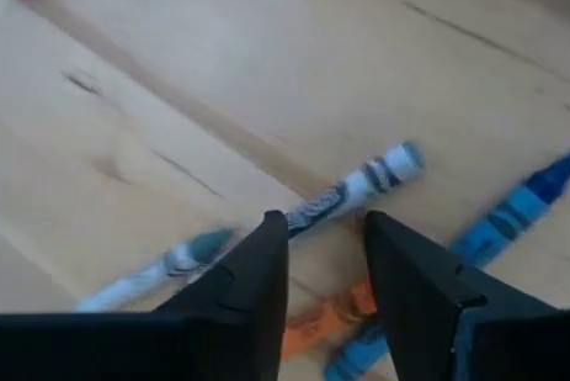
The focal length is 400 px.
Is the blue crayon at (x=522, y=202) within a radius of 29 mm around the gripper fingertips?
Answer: no
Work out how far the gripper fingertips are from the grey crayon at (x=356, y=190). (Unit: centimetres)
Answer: 1.2 cm
